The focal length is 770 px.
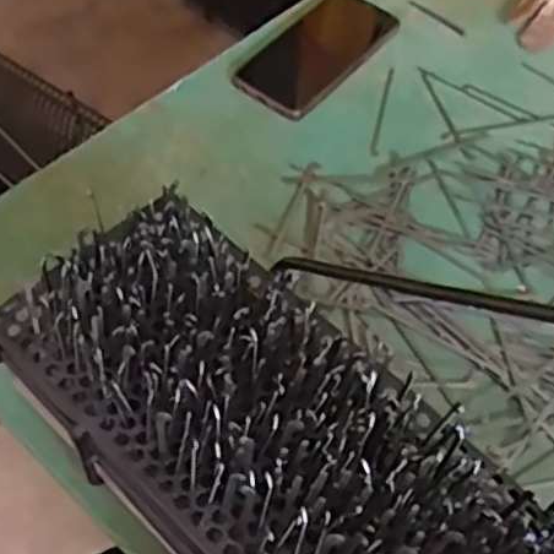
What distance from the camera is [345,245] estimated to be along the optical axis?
1.947 ft

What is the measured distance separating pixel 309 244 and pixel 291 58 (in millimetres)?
208

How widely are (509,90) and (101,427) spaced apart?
0.50 metres

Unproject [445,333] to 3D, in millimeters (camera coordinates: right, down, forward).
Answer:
(119, 41, 548)

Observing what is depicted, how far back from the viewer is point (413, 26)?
75.2cm

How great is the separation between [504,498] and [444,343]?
166mm

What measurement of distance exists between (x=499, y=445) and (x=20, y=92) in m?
1.51

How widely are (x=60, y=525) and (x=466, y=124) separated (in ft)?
2.48

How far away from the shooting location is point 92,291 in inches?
16.21

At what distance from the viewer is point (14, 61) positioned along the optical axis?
1.70m

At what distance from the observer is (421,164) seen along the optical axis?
2.126 feet

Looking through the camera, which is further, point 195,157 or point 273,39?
point 273,39

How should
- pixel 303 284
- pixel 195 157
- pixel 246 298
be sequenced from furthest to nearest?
pixel 195 157, pixel 303 284, pixel 246 298

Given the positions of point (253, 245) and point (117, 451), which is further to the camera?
point (253, 245)

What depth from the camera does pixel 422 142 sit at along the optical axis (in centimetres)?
66.5

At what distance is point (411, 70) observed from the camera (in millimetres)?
720

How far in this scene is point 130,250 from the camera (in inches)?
16.83

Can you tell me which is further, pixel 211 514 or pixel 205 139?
pixel 205 139

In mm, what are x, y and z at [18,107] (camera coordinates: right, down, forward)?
(-574, -377, 1734)

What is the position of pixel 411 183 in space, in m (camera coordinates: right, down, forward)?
(0.109, -0.076, 0.634)

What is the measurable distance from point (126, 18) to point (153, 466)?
1526 millimetres

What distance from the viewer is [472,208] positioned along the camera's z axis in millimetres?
621

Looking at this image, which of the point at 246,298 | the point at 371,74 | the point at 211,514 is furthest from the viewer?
the point at 371,74
